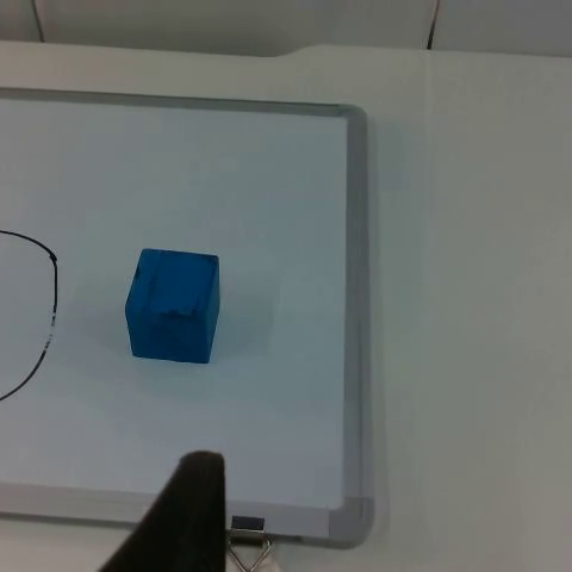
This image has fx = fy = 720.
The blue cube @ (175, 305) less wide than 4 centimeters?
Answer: no
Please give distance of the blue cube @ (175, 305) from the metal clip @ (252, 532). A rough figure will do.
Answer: 13 centimeters
